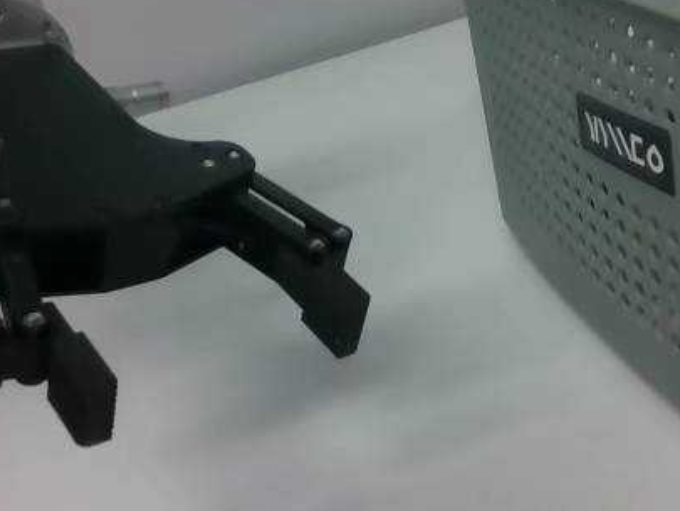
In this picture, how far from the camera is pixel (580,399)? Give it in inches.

14.9

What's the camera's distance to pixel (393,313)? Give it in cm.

44.9

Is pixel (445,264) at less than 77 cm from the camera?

Yep

